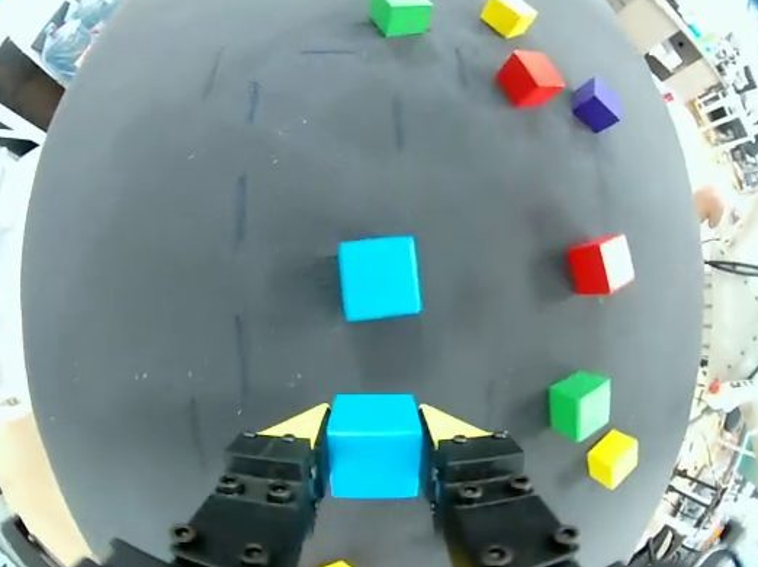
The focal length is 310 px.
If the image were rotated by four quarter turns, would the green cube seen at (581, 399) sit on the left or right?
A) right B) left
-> A)
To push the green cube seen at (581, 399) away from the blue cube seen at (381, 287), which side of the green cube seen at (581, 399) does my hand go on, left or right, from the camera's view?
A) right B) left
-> B)
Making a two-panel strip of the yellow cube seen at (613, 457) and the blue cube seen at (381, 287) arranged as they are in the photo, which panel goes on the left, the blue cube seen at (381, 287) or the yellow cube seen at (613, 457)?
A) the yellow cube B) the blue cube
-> B)
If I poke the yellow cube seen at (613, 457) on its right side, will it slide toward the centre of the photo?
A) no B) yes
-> B)
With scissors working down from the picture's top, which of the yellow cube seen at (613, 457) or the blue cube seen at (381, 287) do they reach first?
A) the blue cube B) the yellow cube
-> A)
